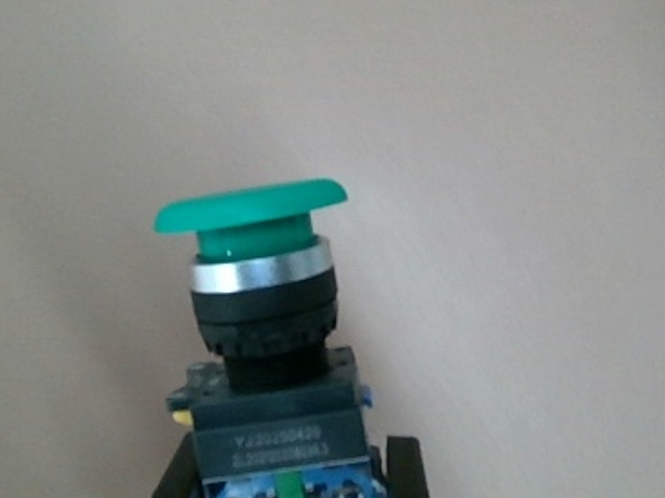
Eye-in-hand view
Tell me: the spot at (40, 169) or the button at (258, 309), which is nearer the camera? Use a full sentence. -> Of the two, the spot at (40, 169) and the button at (258, 309), the one nearest the camera is the button at (258, 309).
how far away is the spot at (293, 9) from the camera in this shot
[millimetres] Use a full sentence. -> The camera sees the spot at (293, 9) at a depth of 309 millimetres.
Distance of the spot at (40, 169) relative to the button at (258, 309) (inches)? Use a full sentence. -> The distance of the button at (258, 309) from the spot at (40, 169) is about 8.3 inches.
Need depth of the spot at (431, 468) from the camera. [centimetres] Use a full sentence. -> The estimated depth of the spot at (431, 468) from the camera is 30.6 centimetres.
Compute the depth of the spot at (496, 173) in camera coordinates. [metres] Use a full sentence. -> From where the picture was taken, the spot at (496, 173) is about 0.308 metres away.
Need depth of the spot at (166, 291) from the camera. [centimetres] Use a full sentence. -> From the viewpoint of this photo, the spot at (166, 291) is 30.7 centimetres away.
